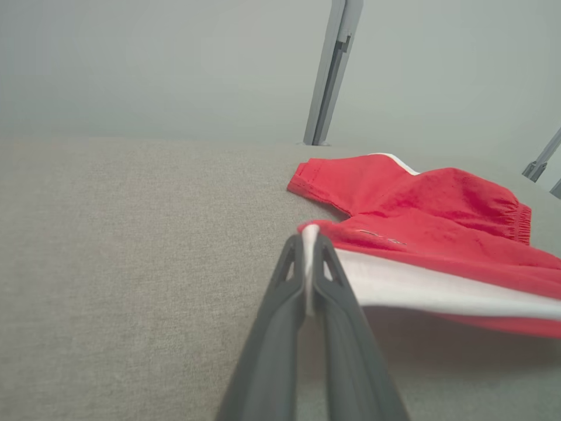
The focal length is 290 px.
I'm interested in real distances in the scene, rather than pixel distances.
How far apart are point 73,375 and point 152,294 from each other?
6.3cm

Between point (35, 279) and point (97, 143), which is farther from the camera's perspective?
point (97, 143)

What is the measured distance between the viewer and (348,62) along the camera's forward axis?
2.279 ft

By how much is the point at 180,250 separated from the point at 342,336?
21.0 centimetres

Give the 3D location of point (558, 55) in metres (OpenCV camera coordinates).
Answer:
(0.847, -0.479, 0.771)

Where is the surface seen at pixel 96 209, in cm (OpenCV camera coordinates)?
(-16.6, -0.1, 27.7)

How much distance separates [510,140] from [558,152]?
0.257m

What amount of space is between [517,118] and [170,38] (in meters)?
1.066

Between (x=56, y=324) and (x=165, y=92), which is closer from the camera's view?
(x=56, y=324)

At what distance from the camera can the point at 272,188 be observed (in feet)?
1.129

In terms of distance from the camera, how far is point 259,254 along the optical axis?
25.8 centimetres

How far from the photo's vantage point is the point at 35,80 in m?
0.568

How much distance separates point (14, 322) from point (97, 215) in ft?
0.346

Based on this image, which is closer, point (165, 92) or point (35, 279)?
point (35, 279)

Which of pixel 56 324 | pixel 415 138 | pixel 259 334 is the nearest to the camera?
pixel 259 334

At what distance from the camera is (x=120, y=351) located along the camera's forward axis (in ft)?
0.606

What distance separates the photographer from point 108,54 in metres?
0.574

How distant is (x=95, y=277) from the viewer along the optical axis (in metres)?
0.221

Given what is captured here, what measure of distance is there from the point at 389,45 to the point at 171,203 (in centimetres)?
66.7

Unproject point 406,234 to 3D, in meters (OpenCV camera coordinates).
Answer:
(0.131, 0.025, 0.285)

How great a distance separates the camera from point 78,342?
0.186 meters

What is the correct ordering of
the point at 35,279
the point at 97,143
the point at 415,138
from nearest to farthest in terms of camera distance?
the point at 35,279, the point at 97,143, the point at 415,138

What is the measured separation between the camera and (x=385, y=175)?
1.205 feet
